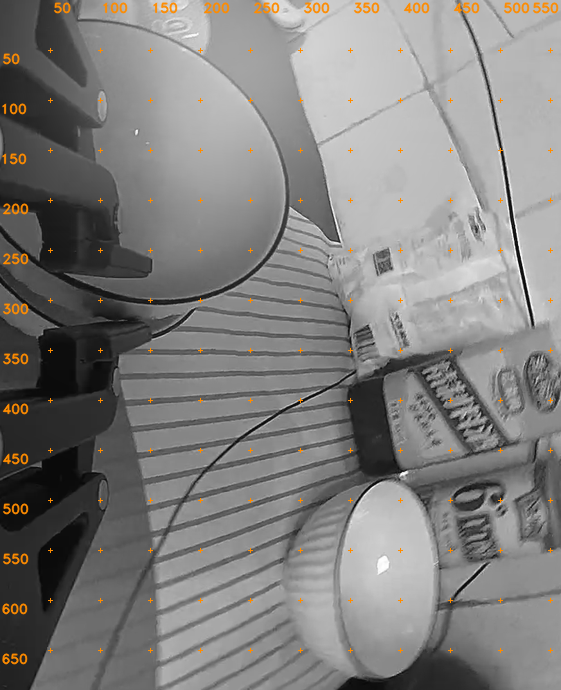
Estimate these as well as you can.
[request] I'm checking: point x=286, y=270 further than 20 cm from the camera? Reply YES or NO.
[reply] YES
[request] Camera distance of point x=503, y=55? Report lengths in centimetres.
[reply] It's about 37.6 cm away.
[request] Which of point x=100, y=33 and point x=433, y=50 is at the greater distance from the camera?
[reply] I'd go with point x=433, y=50.
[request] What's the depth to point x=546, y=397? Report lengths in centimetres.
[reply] The depth is 30.0 cm.
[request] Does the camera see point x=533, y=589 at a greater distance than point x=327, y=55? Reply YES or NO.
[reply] NO
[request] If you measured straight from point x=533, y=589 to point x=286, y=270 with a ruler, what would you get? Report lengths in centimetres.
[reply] The distance is about 33.0 cm.
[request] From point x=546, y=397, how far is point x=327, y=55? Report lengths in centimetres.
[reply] About 41.3 cm.
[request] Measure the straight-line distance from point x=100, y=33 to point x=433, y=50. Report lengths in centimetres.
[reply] Looks like 38.1 cm.
